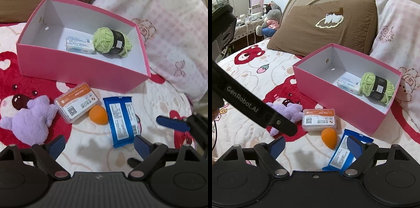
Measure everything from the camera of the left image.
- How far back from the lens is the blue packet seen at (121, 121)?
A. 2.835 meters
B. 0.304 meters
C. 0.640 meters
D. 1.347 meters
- B
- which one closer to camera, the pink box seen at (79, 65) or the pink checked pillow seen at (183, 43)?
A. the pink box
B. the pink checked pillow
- A
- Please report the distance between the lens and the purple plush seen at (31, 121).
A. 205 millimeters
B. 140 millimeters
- A
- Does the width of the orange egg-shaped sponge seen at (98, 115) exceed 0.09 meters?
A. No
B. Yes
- A
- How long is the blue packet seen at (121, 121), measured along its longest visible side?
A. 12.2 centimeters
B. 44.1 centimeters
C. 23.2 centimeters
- A
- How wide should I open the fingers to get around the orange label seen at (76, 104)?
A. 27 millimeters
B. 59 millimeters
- B
